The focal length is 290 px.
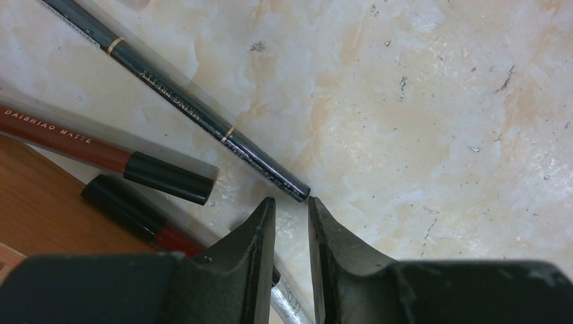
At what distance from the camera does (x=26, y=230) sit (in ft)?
0.356

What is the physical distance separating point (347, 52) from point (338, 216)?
83 millimetres

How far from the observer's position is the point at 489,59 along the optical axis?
0.134 meters

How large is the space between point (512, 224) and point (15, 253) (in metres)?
0.233

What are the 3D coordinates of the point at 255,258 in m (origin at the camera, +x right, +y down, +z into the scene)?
(-0.009, 0.026, 0.077)

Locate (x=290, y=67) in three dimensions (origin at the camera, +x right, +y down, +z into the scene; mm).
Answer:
(0, -43, 131)

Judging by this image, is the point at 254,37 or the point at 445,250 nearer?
the point at 254,37

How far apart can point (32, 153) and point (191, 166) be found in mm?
73

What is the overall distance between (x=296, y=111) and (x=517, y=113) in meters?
0.110

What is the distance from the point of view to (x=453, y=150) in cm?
14.8

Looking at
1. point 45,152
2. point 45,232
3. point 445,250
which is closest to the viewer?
point 45,232

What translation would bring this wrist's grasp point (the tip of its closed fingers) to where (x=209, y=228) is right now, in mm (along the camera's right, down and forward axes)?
(-44, 17, 8)

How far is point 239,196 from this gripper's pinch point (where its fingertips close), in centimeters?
2.7

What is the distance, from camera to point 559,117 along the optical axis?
14.5 cm

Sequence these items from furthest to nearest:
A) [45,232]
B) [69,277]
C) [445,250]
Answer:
[445,250] → [45,232] → [69,277]

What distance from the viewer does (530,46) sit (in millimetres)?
133

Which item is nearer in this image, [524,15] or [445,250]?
[524,15]

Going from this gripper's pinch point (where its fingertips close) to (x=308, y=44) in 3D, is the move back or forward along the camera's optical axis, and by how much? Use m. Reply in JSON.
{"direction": "back", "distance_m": 0.021}

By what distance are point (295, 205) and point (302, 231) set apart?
0.017m

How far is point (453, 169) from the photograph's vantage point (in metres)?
0.152

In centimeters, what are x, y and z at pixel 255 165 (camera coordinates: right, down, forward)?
(-1.7, 0.2, 14.1)

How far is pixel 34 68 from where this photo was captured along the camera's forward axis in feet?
0.413

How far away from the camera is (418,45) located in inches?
5.13

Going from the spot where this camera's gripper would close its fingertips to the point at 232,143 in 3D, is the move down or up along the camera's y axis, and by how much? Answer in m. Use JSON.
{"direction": "up", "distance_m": 0.028}

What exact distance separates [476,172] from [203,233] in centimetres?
14.9

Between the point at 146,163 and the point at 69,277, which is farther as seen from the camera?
the point at 146,163

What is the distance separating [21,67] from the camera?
12.5 cm
